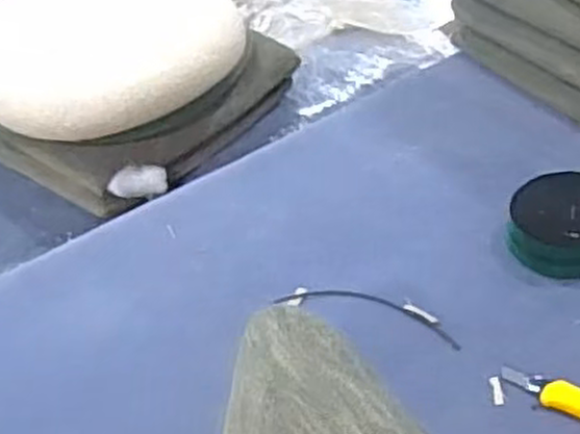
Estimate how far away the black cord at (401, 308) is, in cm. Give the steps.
Endpoints: (274, 300), (461, 348)
Physical size ≈ 22.4 cm
Size in pixels = sqrt((461 - 274)^2 + (348 - 300)^2) = 193 px
Focal length ≈ 810 px
Distance from the camera = focal length * physical size / size in pixels = 810 * 22.4 / 193 = 94.0 cm
